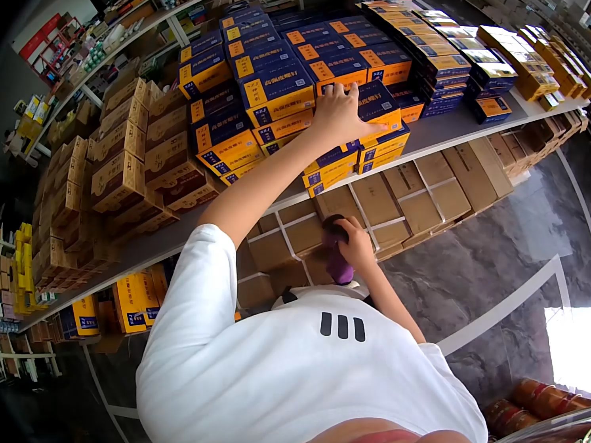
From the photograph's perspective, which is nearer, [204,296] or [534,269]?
[204,296]

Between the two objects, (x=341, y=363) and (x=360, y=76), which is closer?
(x=341, y=363)

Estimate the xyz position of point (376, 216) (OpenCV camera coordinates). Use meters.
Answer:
(0.279, -0.018, 0.811)

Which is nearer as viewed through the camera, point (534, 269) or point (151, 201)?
point (151, 201)

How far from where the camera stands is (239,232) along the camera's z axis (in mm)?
377

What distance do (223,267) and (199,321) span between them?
0.09 metres

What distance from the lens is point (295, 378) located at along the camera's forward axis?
0.20 m

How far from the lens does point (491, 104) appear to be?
514mm

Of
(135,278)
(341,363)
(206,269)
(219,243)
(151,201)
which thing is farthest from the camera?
(135,278)

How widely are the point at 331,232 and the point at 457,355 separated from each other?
160.7 cm

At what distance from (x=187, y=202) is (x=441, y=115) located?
30.01 inches

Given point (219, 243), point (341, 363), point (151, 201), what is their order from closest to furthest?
point (341, 363), point (219, 243), point (151, 201)

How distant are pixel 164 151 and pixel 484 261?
2012 millimetres

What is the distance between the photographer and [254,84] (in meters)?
0.40

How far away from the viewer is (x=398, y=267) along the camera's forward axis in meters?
1.55

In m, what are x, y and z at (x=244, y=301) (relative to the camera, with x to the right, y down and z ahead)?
(-0.194, 0.293, 0.857)

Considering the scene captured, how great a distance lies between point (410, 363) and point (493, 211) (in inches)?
76.89

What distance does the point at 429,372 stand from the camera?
8.94 inches

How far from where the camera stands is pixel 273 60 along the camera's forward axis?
1.351 ft

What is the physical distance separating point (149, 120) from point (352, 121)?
560mm

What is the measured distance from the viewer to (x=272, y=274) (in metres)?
0.96

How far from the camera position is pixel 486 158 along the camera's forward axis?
78.2cm

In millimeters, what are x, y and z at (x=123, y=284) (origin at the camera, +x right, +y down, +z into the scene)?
(-976, 344, 1075)
